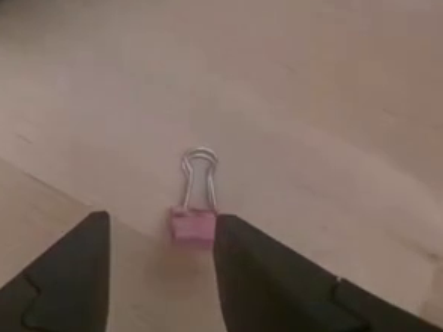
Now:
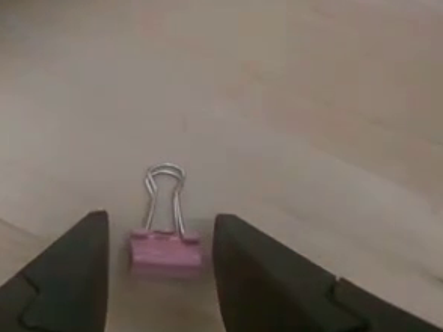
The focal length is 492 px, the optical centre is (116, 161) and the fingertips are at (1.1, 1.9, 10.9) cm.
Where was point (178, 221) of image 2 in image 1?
[212, 199]
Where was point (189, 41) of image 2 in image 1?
[223, 32]
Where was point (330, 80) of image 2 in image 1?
[348, 73]
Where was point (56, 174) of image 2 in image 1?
[99, 149]
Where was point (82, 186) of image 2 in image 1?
[121, 160]
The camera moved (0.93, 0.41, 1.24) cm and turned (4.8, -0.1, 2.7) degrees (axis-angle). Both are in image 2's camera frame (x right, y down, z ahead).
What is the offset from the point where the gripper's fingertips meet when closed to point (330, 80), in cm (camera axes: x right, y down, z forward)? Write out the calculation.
In image 1: (348, 73)
Lens distortion: small
With the camera's turn undone = (348, 73) rotated by (-4.8, 0.1, -2.7) degrees = (343, 104)
Disparity in y = 104 - 80 = 24 px
Pixels from centre = 104 - 161 = -57 px
Depth = (focal length × move down - pixels from centre × move ahead) / disparity = (492 × 0.41 - (-57) × 1.24) / 24 = (201.72 - (-70.68)) / 24 = 272.4 / 24 = 11.3 cm
Right of the camera = (x - centre x) × depth / focal length = (330 - 116) × 11.3 / 492 = 4.9 cm
Down from the camera = (y - centre y) × depth / focal length = (80 - 161) × 11.3 / 492 = -1.9 cm
From the fingertips = (right, down, depth) - fingertips = (4.9, -1.9, 11.3) - (1.1, 1.9, 10.9) = (3.8, -3.8, 0.4) cm
If I closed now, would that point be between the fingertips? no
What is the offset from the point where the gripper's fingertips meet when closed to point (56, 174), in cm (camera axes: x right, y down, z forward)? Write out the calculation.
In image 1: (99, 149)
Lens distortion: small
With the camera's turn undone = (99, 149) rotated by (-4.8, 0.1, -2.7) degrees = (100, 191)
Disparity in x = 100 - 56 = 44 px
Pixels from centre = 100 - 116 = -16 px
Depth = (focal length × move right - pixels from centre × move ahead) / disparity = (492 × 0.93 - (-16) × 1.24) / 44 = (457.56 - (-19.84)) / 44 = 477.4 / 44 = 10.8 cm
Right of the camera = (x - centre x) × depth / focal length = (56 - 116) × 10.8 / 492 = -1.3 cm
Down from the camera = (y - centre y) × depth / focal length = (174 - 161) × 10.8 / 492 = 0.3 cm
From the fingertips = (right, down, depth) - fingertips = (-1.3, 0.3, 10.8) - (1.1, 1.9, 10.9) = (-2.4, -1.6, -0.1) cm
If I closed now, would that point be between the fingertips? maybe
